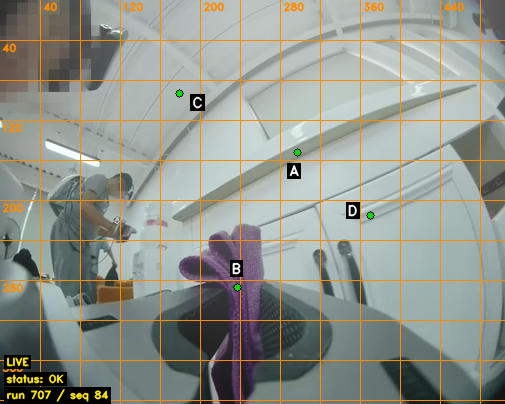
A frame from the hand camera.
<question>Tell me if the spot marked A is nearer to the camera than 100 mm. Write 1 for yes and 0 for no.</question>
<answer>0</answer>
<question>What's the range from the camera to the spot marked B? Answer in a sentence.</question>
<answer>That's 80 mm.</answer>
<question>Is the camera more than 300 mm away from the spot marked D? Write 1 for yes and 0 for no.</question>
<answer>0</answer>
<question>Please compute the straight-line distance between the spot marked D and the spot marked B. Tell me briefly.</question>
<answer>Just about 192 mm.</answer>
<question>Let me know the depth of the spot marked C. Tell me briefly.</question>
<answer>Approximately 1519 mm.</answer>
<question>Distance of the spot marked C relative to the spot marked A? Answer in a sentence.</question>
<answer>The distance is about 2238 mm.</answer>
